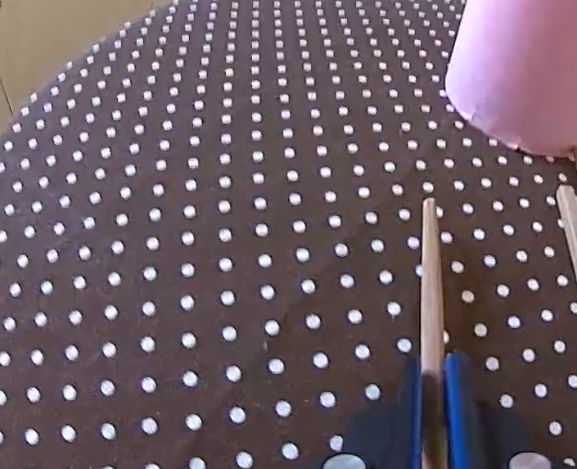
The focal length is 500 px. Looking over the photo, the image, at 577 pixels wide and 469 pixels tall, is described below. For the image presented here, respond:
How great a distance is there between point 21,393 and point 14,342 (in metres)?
0.02

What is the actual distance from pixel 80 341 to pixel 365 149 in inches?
4.78

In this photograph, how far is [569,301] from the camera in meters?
0.14

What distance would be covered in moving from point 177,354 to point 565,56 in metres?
0.17

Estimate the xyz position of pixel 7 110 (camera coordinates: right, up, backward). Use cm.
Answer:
(-53.9, 22.1, -81.5)

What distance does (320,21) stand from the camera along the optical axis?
10.12 inches

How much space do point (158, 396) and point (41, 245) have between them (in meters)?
0.07

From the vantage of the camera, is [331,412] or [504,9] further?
[504,9]

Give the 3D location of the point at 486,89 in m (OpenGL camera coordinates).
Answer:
(0.078, 0.059, -0.186)

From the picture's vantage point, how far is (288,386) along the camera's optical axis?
130 millimetres

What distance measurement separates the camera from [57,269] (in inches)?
6.01

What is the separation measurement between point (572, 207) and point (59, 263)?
0.18 m

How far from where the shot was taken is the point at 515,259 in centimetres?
15.5

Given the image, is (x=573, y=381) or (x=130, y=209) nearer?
(x=573, y=381)

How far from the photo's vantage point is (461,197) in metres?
0.17

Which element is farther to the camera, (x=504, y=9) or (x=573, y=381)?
(x=504, y=9)

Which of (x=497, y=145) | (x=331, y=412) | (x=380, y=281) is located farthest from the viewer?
(x=497, y=145)

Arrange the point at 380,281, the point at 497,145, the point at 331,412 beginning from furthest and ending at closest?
the point at 497,145 > the point at 380,281 > the point at 331,412

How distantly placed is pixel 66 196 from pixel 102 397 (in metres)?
0.08

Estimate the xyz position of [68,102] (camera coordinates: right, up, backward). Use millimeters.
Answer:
(-102, 57, -207)

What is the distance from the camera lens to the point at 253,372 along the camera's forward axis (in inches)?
5.21

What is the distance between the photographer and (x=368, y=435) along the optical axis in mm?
87

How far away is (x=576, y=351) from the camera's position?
132mm
